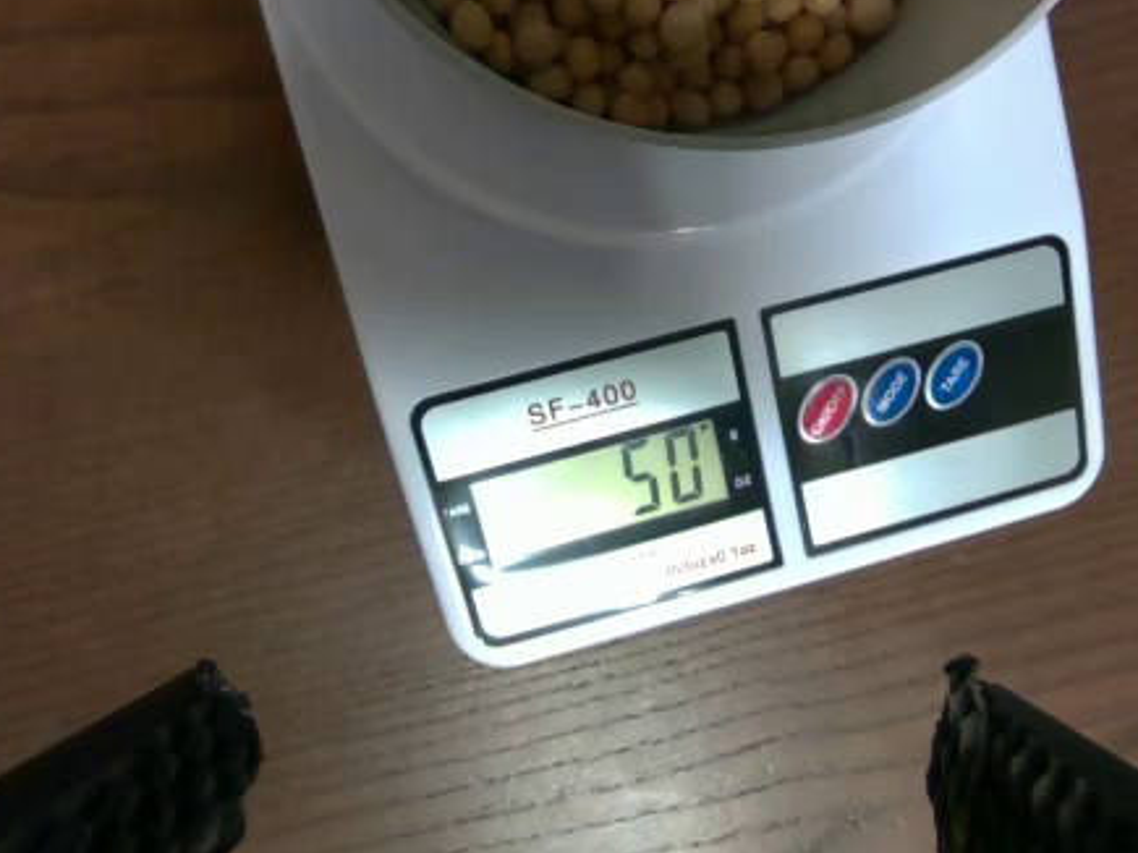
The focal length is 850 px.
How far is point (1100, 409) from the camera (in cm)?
18.9
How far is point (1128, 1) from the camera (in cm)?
19.7
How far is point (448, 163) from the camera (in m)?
0.146
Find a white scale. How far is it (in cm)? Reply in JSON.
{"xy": [414, 302], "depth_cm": 16.5}
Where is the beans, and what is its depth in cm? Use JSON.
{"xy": [673, 24], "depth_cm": 13.4}
